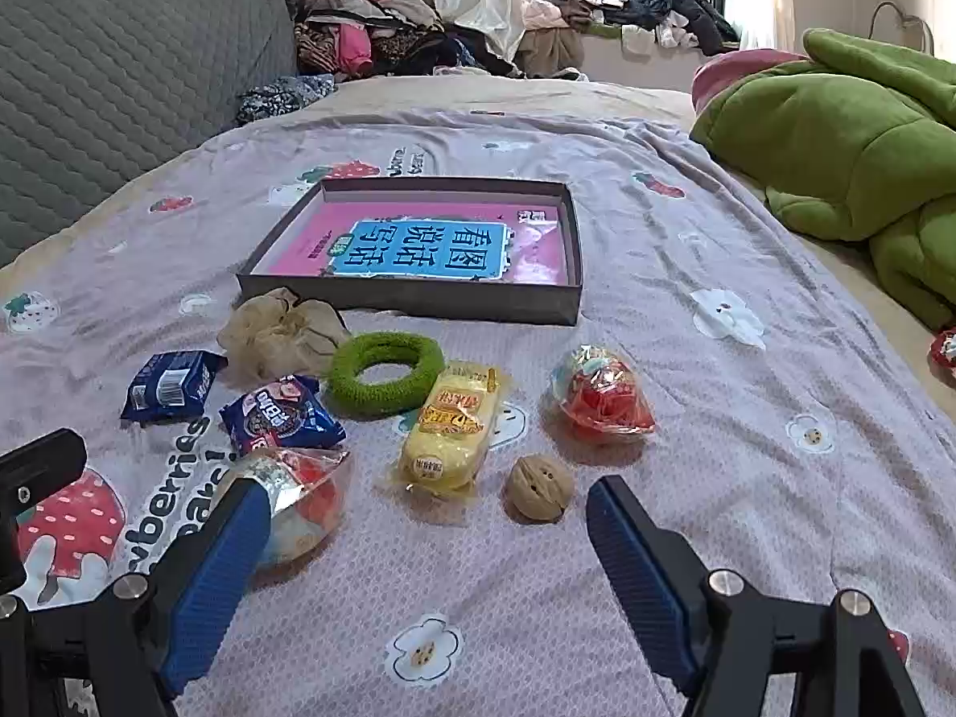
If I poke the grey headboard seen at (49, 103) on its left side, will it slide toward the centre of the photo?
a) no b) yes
b) yes
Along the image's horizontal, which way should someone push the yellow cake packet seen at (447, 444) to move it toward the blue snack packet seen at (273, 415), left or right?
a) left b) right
a) left
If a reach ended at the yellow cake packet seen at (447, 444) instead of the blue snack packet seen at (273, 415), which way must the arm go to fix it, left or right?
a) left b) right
a) left
